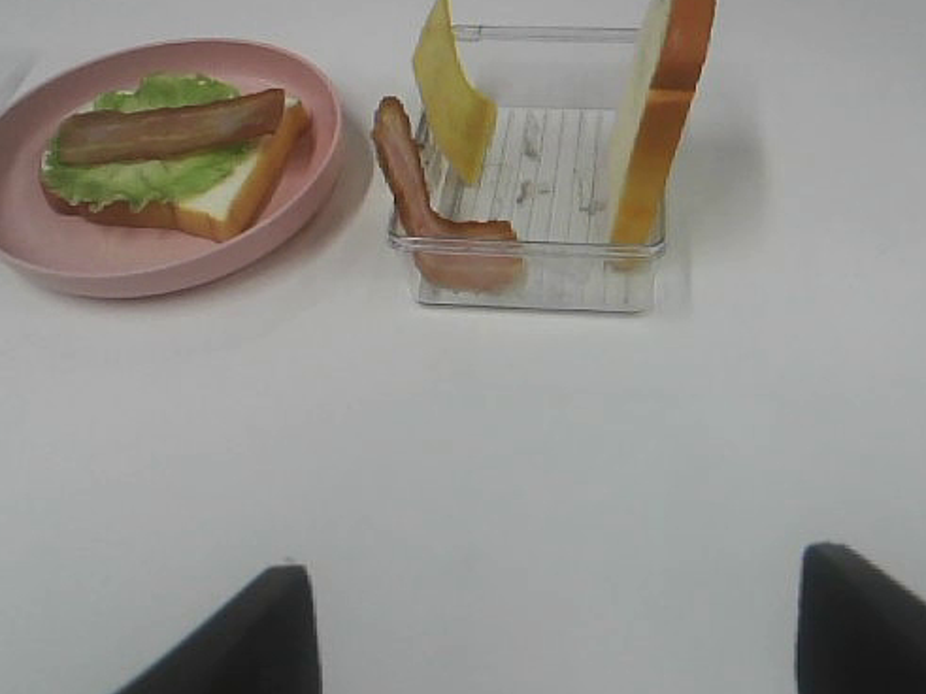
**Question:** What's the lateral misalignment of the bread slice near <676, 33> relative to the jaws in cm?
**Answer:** right 6.3 centimeters

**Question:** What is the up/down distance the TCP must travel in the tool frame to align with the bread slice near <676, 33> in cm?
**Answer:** up 6.4 centimeters

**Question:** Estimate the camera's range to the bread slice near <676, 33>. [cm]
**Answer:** 40.2 centimeters

